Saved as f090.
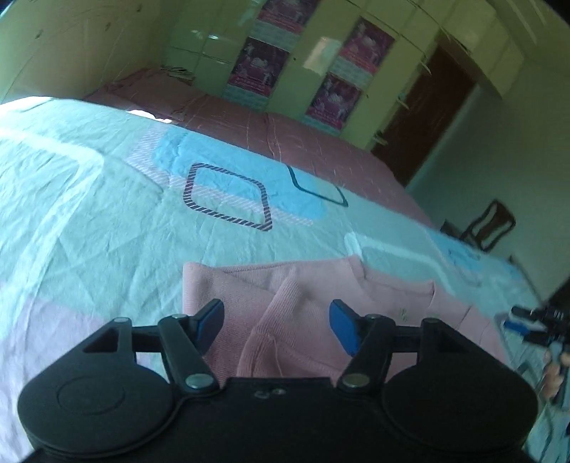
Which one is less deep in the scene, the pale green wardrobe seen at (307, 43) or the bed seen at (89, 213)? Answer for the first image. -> In the depth comparison of the pale green wardrobe seen at (307, 43) and the bed seen at (89, 213), the closer one is the bed.
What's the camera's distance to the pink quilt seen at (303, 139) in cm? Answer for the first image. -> From where the picture was taken, the pink quilt seen at (303, 139) is about 145.6 cm away.
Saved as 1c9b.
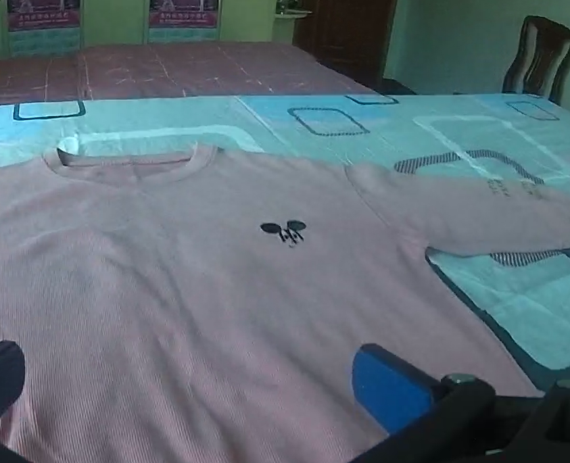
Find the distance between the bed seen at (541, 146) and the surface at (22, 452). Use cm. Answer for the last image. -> The direct distance between the bed seen at (541, 146) and the surface at (22, 452) works out to 93.8 cm.
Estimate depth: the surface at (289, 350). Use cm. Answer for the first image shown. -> Seen from the camera, the surface at (289, 350) lies at a depth of 19.1 cm.
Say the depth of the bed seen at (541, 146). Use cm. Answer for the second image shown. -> Measured from the camera, the bed seen at (541, 146) is 86.3 cm away.
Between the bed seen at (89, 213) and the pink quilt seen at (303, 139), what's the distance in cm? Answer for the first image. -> The real-world distance between the bed seen at (89, 213) and the pink quilt seen at (303, 139) is approximately 141.8 cm.
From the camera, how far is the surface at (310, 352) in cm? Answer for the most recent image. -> The distance between the lens and the surface at (310, 352) is 35.9 cm.
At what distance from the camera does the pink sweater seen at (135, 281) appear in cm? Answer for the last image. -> The pink sweater seen at (135, 281) is at a depth of 39.1 cm.
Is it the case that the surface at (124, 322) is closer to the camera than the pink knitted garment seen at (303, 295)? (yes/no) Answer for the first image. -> Yes.
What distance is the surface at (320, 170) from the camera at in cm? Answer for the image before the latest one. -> From the lens, the surface at (320, 170) is about 116.8 cm away.
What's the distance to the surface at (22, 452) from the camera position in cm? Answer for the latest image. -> From the look of it, the surface at (22, 452) is 23.6 cm from the camera.
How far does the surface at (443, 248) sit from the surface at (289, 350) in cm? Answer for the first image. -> The distance of the surface at (289, 350) from the surface at (443, 248) is about 53.1 cm.
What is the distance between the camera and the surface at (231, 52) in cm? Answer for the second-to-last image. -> In camera coordinates, the surface at (231, 52) has a depth of 178.2 cm.
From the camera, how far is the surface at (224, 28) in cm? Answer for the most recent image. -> Measured from the camera, the surface at (224, 28) is 270.6 cm away.
